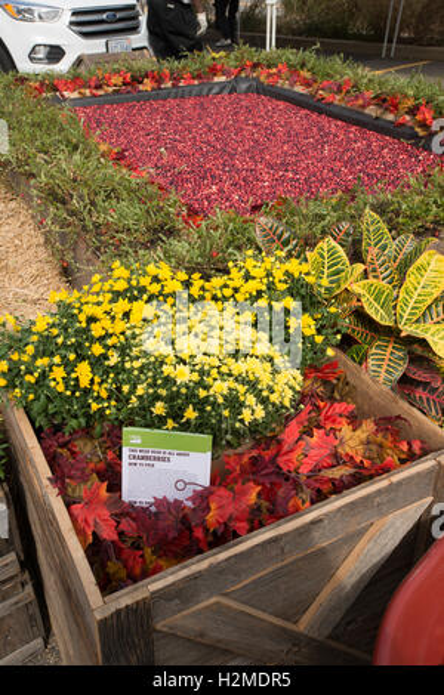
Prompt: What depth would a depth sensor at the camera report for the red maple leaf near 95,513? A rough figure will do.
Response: 1.7 m

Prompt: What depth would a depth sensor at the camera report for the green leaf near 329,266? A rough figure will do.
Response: 2.3 m

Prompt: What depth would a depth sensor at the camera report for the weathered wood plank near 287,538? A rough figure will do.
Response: 1.7 m

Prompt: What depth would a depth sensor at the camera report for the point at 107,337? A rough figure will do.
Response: 2.0 m

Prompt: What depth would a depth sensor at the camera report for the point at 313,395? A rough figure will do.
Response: 2.1 m

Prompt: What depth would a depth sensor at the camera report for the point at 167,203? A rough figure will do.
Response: 3.0 m

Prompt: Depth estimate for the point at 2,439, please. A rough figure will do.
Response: 2.2 m

